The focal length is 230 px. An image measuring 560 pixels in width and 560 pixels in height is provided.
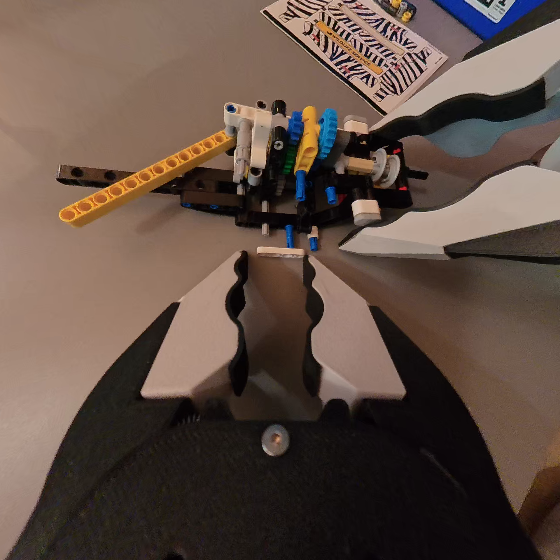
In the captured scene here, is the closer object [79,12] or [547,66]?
[547,66]

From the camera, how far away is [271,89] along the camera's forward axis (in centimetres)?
18.8

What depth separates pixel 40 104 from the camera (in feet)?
0.516

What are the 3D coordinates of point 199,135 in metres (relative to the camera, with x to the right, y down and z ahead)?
(-0.058, -0.104, 0.169)

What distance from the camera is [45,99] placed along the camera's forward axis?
0.159 meters

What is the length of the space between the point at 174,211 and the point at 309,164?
9.2 centimetres

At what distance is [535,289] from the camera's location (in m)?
0.178

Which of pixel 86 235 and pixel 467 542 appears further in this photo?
pixel 86 235

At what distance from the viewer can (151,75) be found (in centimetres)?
17.5

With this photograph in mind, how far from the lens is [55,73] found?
0.164 metres

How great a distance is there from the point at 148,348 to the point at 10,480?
12.0 centimetres

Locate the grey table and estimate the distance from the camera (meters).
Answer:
(121,75), 0.171 meters

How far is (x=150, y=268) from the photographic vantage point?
0.144 metres

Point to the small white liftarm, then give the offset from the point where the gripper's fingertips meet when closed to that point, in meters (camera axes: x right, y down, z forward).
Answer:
(279, 251), offset (0.000, -0.004, -0.002)

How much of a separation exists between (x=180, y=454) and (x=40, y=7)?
31.2 cm

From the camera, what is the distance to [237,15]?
200mm

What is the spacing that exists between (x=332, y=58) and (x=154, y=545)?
295 mm

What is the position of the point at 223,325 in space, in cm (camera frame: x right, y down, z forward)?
(-2.0, 1.6, 8.4)

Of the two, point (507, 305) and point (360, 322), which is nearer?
point (360, 322)
